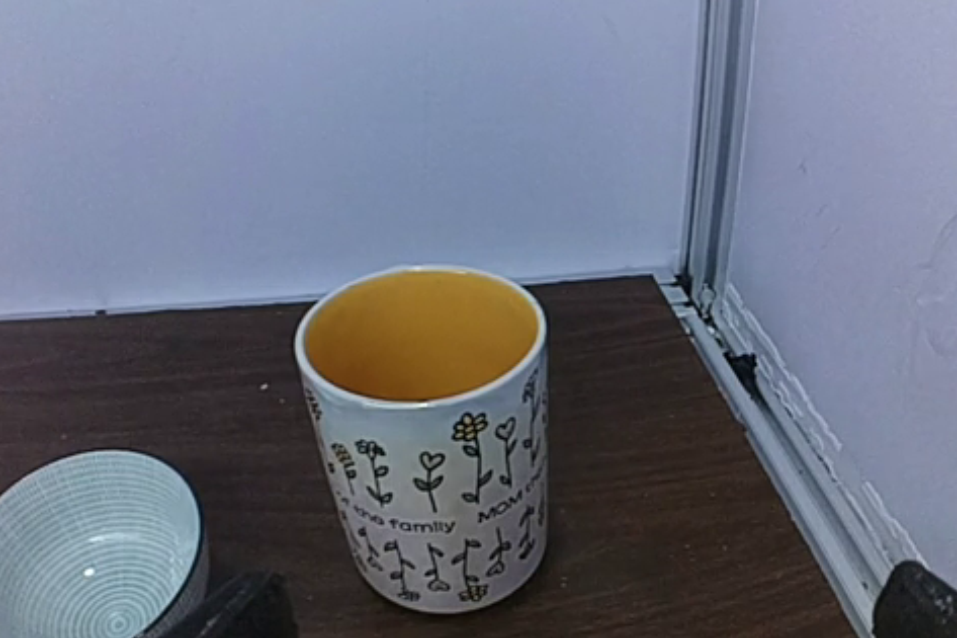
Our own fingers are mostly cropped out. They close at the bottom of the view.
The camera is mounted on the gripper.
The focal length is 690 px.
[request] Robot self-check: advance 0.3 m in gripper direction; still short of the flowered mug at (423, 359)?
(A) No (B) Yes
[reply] (A)
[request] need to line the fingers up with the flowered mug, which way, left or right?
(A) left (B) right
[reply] (A)
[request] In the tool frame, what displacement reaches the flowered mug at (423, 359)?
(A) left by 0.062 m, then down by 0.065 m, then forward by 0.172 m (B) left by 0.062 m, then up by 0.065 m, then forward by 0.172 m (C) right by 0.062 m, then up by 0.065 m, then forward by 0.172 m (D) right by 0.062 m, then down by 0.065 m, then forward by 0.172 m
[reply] (A)
